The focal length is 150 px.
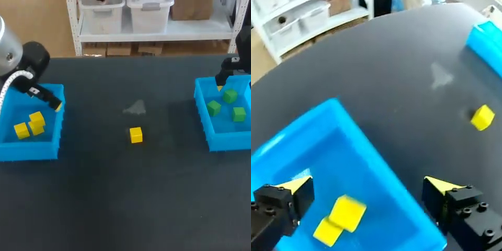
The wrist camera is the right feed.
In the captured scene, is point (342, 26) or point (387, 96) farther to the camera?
point (342, 26)

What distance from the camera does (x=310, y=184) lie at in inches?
3.93

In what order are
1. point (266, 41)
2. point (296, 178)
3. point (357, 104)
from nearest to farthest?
point (296, 178), point (357, 104), point (266, 41)

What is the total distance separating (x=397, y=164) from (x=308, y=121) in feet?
0.460

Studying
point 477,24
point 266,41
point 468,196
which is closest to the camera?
point 468,196

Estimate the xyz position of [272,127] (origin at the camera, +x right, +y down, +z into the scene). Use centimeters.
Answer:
(-19.3, 0.4, 23.4)

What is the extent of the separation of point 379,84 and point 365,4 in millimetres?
1712

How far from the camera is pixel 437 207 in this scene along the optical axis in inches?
3.19

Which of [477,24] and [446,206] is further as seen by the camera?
[477,24]

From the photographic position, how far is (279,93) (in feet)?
0.855

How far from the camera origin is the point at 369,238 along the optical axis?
17.8cm

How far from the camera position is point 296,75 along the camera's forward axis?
0.907 ft

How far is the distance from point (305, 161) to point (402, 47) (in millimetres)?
308

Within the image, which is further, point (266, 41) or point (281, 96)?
point (266, 41)

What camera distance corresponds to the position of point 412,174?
0.217m

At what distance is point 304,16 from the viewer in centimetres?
96.1

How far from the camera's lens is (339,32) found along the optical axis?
33.0cm

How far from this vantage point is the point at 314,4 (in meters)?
1.005

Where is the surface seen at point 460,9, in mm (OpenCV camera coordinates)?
(394, -524, 457)

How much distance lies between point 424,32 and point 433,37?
0.092ft

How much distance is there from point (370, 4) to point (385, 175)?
67.08 inches

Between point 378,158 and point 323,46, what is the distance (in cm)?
29.5

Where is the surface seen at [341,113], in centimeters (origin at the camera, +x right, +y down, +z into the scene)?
(-4.1, -1.4, 17.7)
